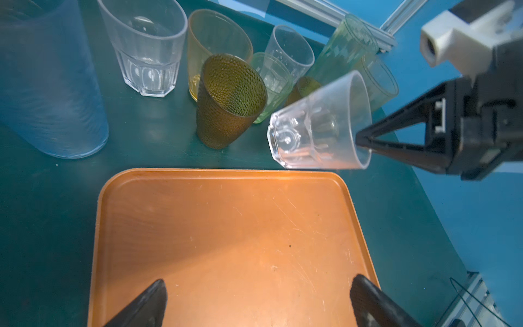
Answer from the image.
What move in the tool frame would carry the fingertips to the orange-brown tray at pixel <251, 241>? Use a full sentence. The gripper should go 0.6 cm left, 9.0 cm down and 12.2 cm forward.
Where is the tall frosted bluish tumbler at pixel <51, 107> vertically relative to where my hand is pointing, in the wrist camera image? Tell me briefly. That's 7.3 cm up, gripper frame.
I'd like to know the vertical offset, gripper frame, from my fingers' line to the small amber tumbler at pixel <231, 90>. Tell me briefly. Shift 7.7 cm up to line up.
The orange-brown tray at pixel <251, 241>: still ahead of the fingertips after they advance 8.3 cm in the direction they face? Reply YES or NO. YES
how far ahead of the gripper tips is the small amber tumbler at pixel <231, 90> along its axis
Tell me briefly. About 20.6 cm along the axis.
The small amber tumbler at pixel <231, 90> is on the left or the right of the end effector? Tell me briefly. Left, that's it.
